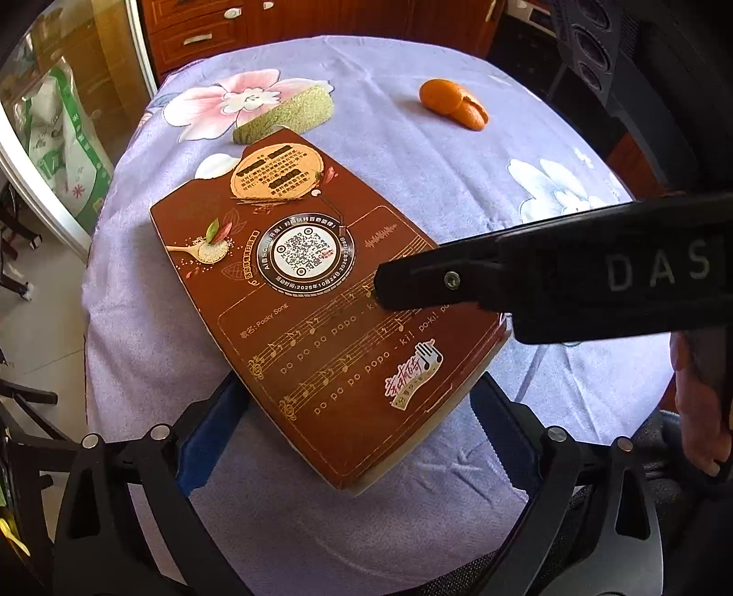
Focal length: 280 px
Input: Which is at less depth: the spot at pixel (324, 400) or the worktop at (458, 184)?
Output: The spot at pixel (324, 400).
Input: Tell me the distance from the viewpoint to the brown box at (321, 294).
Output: 11.2 cm.
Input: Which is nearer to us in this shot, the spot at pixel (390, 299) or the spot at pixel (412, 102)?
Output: The spot at pixel (390, 299).
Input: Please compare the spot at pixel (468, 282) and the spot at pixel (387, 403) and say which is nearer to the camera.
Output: The spot at pixel (468, 282).
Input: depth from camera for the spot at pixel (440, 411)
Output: 9.8 cm.
